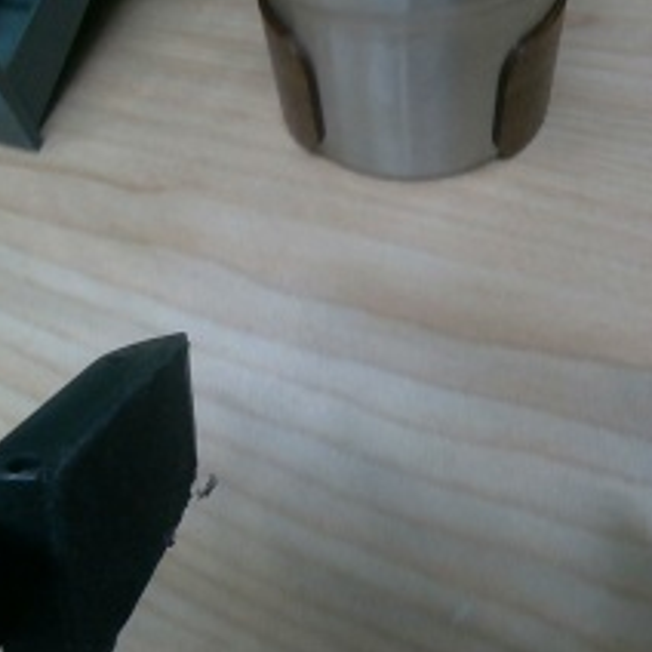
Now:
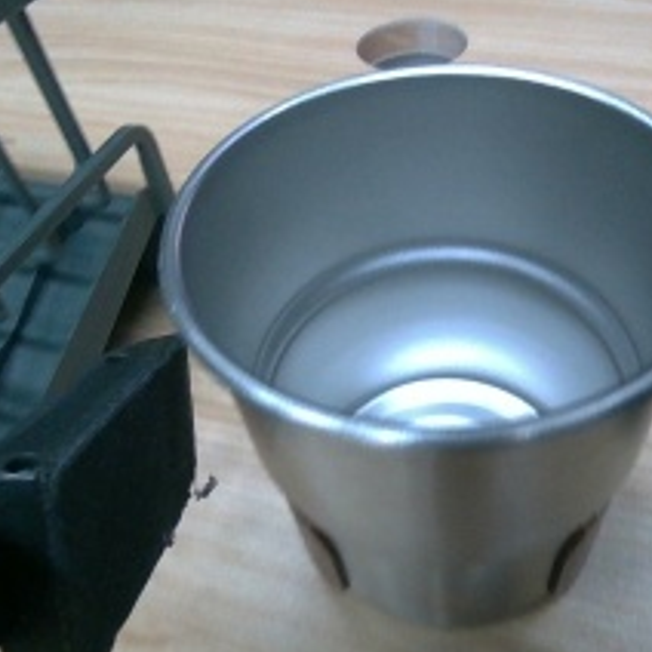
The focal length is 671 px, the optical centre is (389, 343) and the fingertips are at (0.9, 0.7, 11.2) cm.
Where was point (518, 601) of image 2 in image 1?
[467, 147]
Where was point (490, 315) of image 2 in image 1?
out of view
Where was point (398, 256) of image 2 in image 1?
out of view
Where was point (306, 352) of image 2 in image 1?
out of view
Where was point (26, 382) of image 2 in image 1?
out of view
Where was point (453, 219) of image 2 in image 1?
out of view
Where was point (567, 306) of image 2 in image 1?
out of view
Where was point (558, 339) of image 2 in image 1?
out of view
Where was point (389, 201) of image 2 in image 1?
out of view
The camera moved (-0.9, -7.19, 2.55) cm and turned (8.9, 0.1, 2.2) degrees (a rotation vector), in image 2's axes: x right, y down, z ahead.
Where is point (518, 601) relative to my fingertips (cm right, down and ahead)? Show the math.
Same point in image 1: (467, 147)
Lens distortion: small
Without the rotation = (467, 147) rotated by (-8.9, -0.1, -2.2) degrees = (458, 253)
Parallax in y = 253 - 601 = -348 px
Pixels from centre = 253 - 343 = -90 px
Depth = (focal length * move down - pixels from centre * move ahead) / parallax = (671 * (-7.19) - (-90) * 2.55) / (-348) = (-4824.49 - (-229.5)) / (-348) = -4594.99 / (-348) = 13.2 cm
Right of the camera = (x - centre x) * depth / focal length = (518 - 389) * 13.2 / 671 = 2.5 cm
Down from the camera = (y - centre y) * depth / focal length = (601 - 343) * 13.2 / 671 = 5.1 cm
From the fingertips = (right, down, depth) - fingertips = (2.5, 5.1, 13.2) - (0.9, 0.7, 11.2) = (1.6, 4.4, 2.0) cm
If I closed now, would that point be between the fingertips? no
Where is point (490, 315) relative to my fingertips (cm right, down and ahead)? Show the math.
Same point in image 1: out of view, so can't triangulate
Depth ~ 14.6 cm
Right of the camera = (x - centre x) * depth / focal length = (490 - 389) * 14.6 / 671 = 2.2 cm
Down from the camera = (y - centre y) * depth / focal length = (315 - 343) * 14.6 / 671 = -0.6 cm
From the fingertips = (right, down, depth) - fingertips = (2.2, -0.6, 14.6) - (0.9, 0.7, 11.2) = (1.3, -1.3, 3.4) cm
If I closed now, would that point be between the fingertips? no
